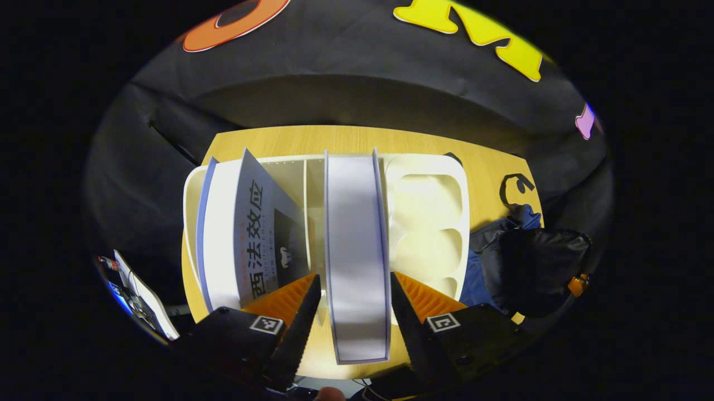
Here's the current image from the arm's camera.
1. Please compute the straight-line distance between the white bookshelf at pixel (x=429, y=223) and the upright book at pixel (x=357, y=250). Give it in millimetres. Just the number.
104
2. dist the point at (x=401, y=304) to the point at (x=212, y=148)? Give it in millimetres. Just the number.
577
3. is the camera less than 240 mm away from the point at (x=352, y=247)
Yep
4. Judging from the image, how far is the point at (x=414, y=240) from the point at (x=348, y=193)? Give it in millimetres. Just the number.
113
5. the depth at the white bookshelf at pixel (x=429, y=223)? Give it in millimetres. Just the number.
171
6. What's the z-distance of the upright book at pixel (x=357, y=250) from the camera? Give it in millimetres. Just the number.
100
